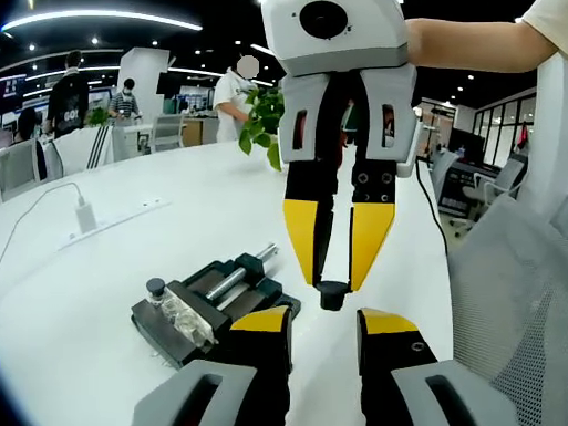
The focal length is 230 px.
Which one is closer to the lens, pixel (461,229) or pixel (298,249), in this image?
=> pixel (298,249)
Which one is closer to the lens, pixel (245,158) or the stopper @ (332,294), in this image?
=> the stopper @ (332,294)
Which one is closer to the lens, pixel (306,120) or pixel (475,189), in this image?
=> pixel (306,120)
